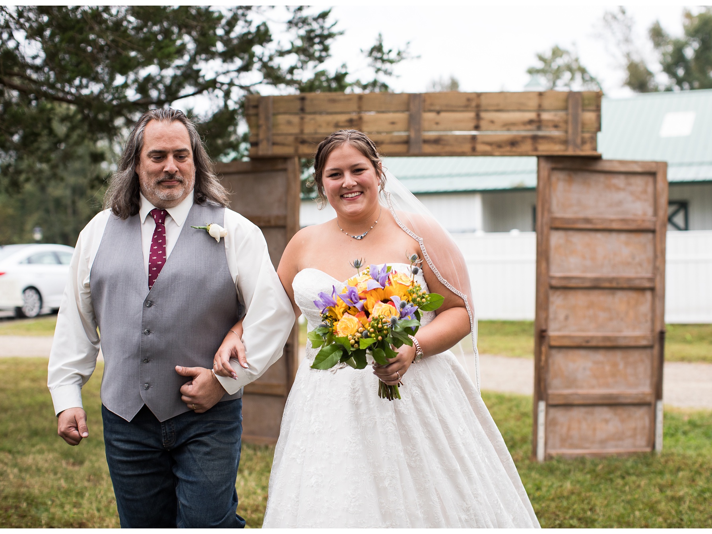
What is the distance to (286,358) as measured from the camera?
5.21 m

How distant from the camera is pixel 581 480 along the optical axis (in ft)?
15.2

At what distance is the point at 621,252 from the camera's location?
5.09 m

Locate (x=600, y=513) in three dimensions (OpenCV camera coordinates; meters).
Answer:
(1.64, 1.66, 4.09)

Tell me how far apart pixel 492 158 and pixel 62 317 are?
15.6 metres

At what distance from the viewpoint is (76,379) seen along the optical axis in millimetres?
2498

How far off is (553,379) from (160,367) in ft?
11.9

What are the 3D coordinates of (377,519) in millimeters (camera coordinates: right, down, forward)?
(88, 1012, 2454)

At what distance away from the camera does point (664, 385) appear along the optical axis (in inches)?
328

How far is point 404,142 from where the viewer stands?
4.93 metres

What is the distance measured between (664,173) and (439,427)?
11.6 feet

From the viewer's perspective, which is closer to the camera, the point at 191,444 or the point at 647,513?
the point at 191,444

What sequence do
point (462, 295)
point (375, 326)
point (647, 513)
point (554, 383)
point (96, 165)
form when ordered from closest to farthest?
point (375, 326) < point (462, 295) < point (647, 513) < point (554, 383) < point (96, 165)

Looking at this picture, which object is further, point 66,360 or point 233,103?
point 233,103

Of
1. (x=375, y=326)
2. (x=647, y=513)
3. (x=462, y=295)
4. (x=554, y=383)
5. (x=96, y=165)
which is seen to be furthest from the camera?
(x=96, y=165)

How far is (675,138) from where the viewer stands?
16.0m

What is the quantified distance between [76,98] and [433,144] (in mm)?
3159

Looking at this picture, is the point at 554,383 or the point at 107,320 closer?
the point at 107,320

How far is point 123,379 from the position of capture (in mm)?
2376

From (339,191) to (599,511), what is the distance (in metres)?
3.04

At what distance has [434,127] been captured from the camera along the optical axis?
16.1 ft

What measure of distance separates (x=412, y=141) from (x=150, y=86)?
245 cm

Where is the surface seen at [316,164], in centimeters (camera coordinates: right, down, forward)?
(-17, -45, 266)
